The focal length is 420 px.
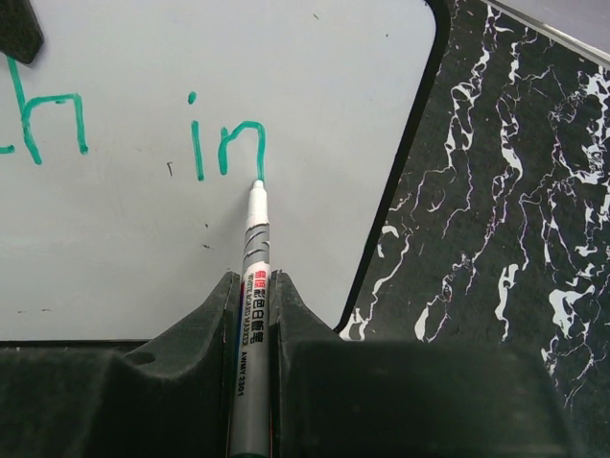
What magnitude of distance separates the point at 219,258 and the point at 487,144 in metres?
0.298

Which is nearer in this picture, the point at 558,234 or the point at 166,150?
the point at 166,150

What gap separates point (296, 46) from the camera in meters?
0.159

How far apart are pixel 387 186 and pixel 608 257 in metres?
0.296

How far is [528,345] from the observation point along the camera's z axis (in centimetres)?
34.0

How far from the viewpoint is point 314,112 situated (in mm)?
176

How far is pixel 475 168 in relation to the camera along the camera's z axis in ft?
1.268

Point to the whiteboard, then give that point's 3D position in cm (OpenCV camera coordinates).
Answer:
(110,239), at (-9.5, 0.5, 19.6)

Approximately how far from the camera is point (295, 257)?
22.5 centimetres

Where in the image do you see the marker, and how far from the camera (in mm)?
(254,239), 158 mm

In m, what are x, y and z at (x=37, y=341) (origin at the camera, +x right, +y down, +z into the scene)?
(-0.157, 0.066, 0.232)

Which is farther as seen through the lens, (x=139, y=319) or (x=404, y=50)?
(x=139, y=319)

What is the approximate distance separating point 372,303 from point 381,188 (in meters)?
0.138

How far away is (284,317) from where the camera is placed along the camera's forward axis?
0.100 metres

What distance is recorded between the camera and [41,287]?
0.207 meters

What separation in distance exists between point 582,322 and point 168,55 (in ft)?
1.241

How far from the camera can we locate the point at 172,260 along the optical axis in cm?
21.1

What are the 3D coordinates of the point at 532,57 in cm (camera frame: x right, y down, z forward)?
(24.0, -18.1, 45.3)

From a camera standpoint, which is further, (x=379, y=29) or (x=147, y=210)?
(x=147, y=210)
